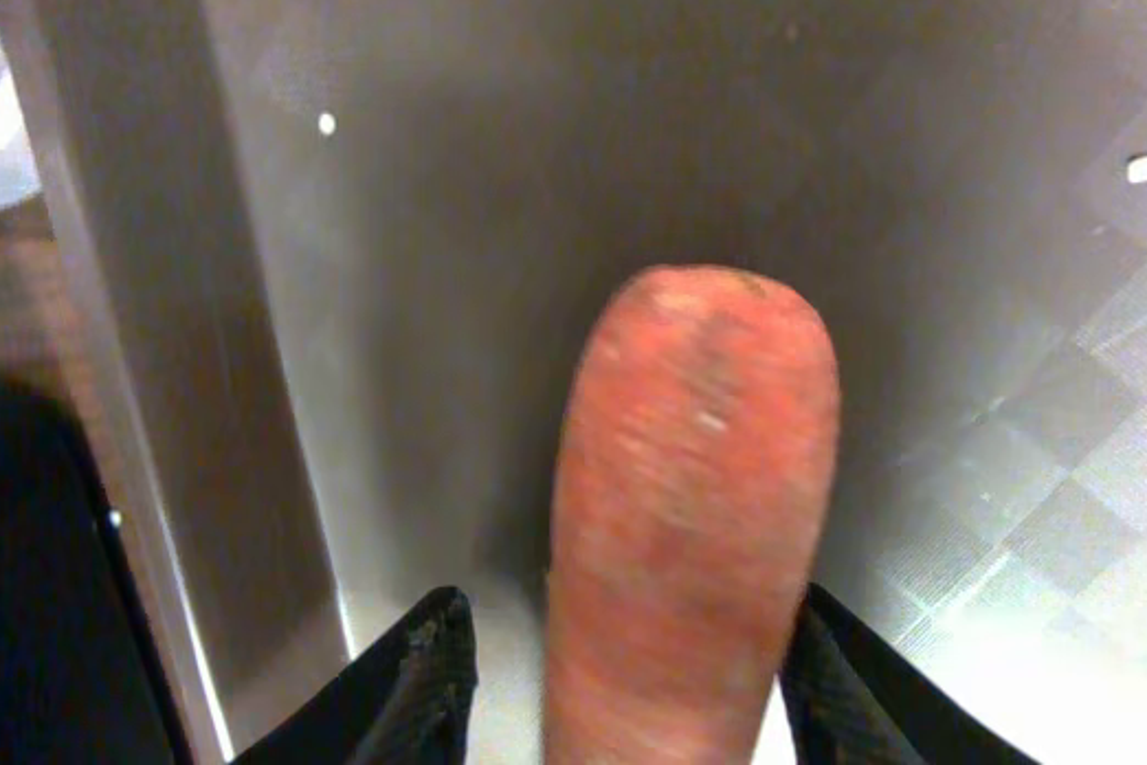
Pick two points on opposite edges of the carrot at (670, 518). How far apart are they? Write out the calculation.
Physical span: about 2.9 cm
Endpoints: (555, 509), (818, 531)
Span in pixels = sqrt((818 - 555)^2 + (531 - 509)^2) = 264 px
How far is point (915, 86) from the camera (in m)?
0.080
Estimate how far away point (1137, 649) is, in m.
0.090
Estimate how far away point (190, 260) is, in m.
0.089
